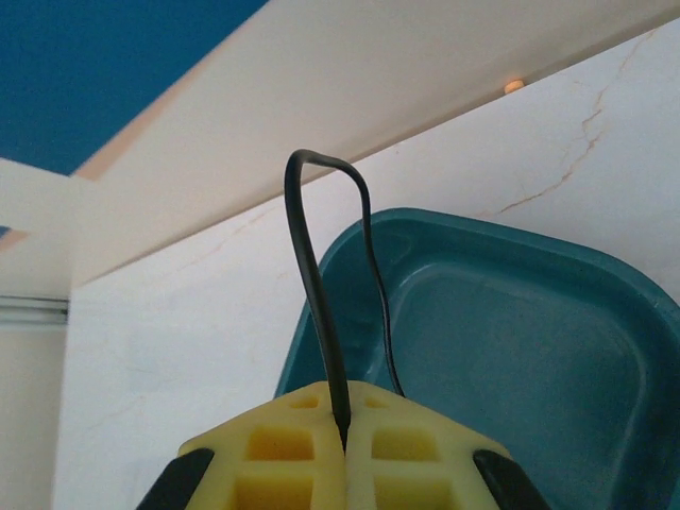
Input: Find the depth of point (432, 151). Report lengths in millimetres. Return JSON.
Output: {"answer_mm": 264}
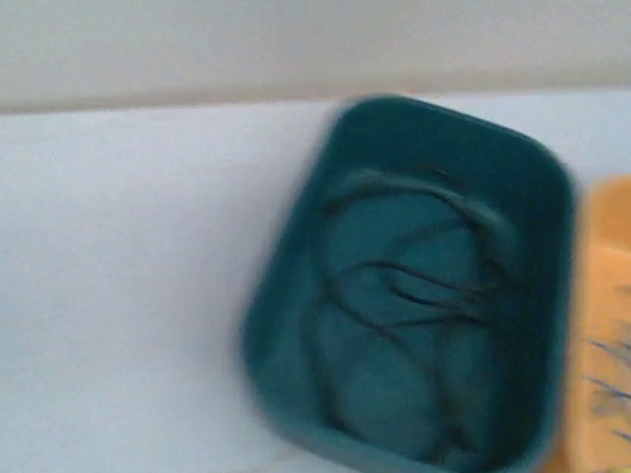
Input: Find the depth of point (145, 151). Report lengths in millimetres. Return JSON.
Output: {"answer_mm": 438}
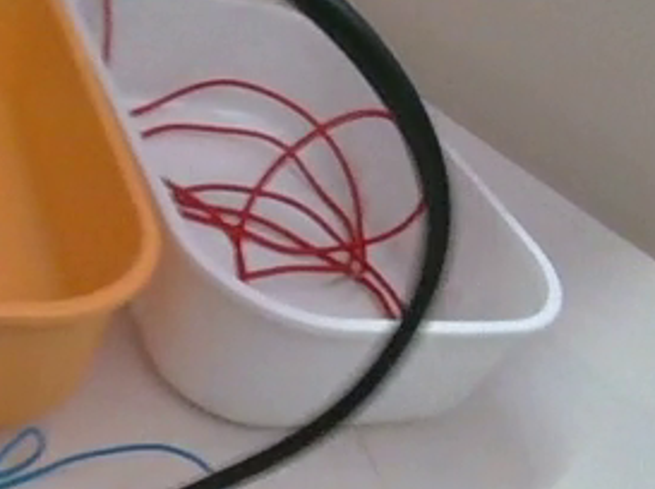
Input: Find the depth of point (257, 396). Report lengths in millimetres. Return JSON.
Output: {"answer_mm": 318}
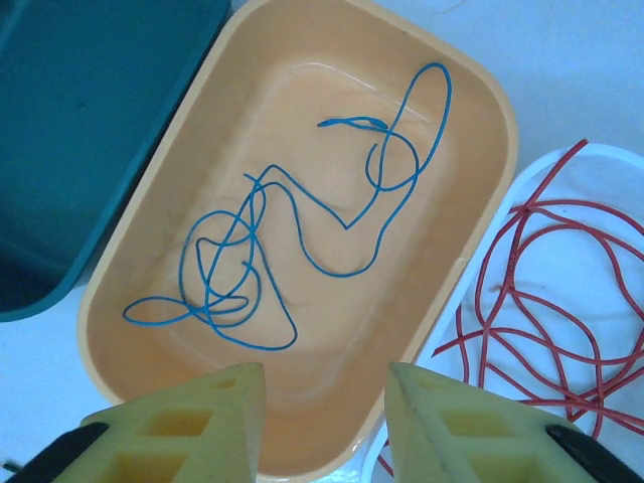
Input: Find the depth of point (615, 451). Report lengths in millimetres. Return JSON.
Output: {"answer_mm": 260}
